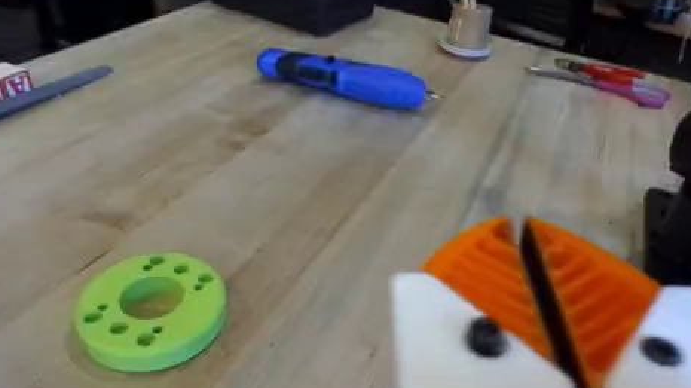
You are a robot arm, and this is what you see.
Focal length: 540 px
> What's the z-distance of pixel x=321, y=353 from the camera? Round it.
35 centimeters from the camera.
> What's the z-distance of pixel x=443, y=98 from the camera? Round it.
68 centimeters from the camera.
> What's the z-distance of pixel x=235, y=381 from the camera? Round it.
32 centimeters from the camera.
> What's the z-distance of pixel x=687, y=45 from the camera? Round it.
172 centimeters from the camera.
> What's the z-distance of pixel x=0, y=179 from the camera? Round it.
47 centimeters from the camera.
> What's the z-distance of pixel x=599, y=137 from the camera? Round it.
64 centimeters from the camera.
